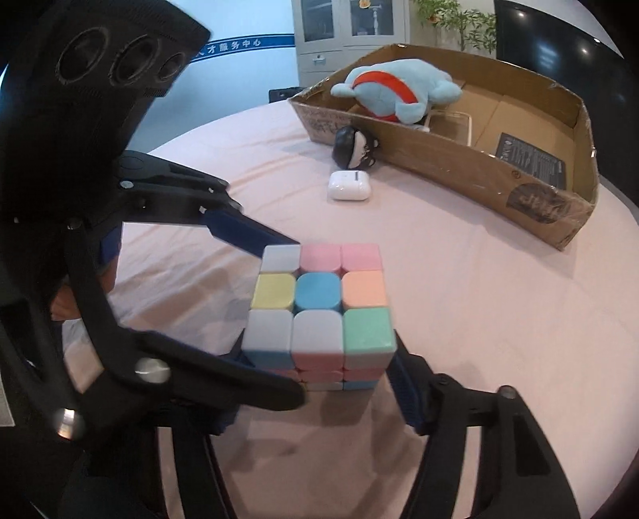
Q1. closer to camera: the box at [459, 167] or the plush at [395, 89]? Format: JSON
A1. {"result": "box"}

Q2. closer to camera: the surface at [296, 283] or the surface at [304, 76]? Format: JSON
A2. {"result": "surface at [296, 283]"}

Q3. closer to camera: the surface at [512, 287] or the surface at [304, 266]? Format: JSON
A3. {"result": "surface at [304, 266]"}

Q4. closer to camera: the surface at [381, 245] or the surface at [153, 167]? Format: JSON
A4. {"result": "surface at [153, 167]"}

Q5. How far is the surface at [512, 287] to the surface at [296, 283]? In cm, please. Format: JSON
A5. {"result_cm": 18.0}

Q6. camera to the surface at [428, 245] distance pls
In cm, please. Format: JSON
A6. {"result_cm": 19.4}

